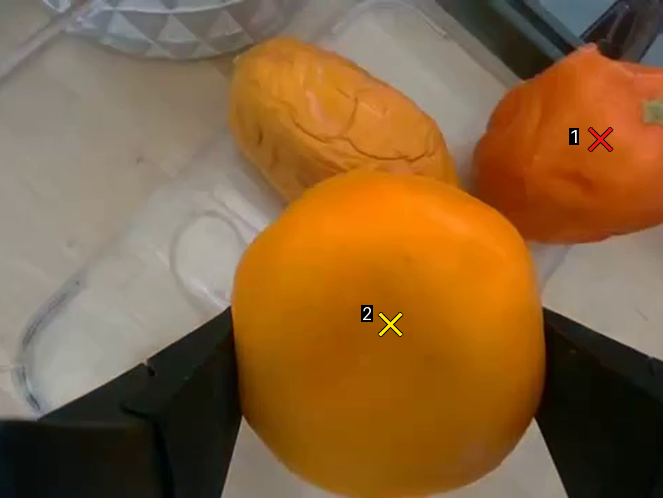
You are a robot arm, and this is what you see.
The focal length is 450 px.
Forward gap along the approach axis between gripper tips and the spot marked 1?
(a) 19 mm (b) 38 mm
(b)
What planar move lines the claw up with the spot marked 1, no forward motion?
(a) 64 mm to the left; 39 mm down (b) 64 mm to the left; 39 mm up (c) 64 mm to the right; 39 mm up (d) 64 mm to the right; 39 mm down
(c)
